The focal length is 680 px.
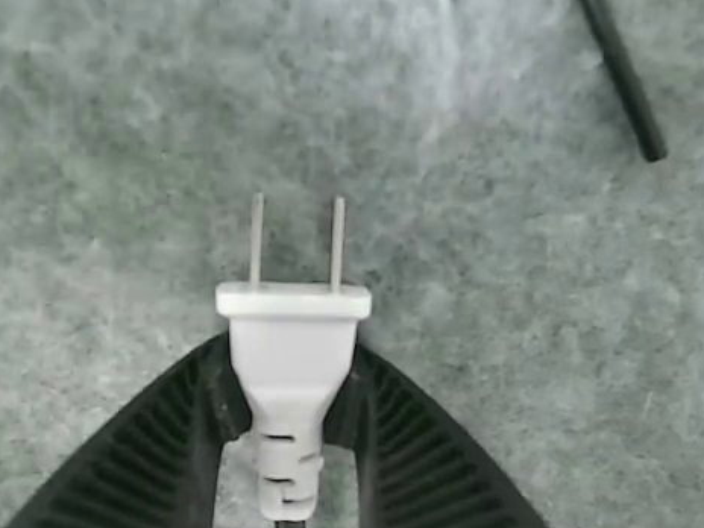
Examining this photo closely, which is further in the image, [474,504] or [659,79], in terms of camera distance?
[659,79]

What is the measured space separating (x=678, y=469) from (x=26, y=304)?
122 mm

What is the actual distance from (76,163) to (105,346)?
0.031m

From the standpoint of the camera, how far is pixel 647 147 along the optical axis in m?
0.114

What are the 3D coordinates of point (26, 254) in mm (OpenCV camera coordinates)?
(-53, -2, 112)

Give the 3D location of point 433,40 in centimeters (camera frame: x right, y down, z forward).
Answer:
(1.3, -3.5, 10.7)

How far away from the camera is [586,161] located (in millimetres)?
115

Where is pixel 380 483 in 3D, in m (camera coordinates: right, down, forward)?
(0.004, 0.030, 0.093)

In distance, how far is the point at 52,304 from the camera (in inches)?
4.49

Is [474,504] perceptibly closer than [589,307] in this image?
Yes

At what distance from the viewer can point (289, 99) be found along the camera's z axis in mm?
108

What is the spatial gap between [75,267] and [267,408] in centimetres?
4.0

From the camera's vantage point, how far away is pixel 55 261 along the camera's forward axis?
11.2 centimetres

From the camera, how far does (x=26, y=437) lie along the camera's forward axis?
0.120 m

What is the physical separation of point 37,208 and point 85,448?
0.040 metres

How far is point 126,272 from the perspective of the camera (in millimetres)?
114

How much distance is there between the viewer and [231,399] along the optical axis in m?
0.111

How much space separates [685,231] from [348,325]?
0.061 metres

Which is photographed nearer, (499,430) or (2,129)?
(2,129)

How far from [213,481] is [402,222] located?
5.1 centimetres

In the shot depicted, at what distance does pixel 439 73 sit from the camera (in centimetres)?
10.9
